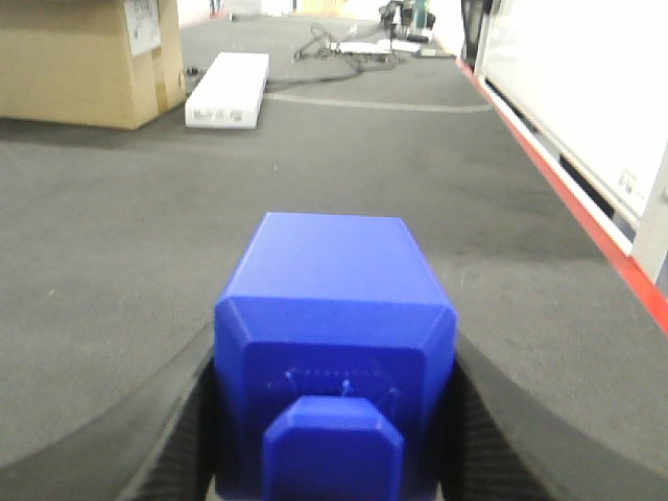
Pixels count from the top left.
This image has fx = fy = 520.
From the camera's point of view, is the surface at (116,120) or the surface at (476,233) farther away?
That's the surface at (116,120).
what is distance between the surface at (477,121) and the surface at (116,120)
(in cm) Roughly is fine.
I'd say 76 centimetres.
From the surface at (223,55), how far is the surface at (476,233)? (in cm) Roughly is fine.
Around 105 centimetres, point to point.
Camera-to-surface at (477,121) range? (in cm) Roughly is fine.
Approximately 117 centimetres.
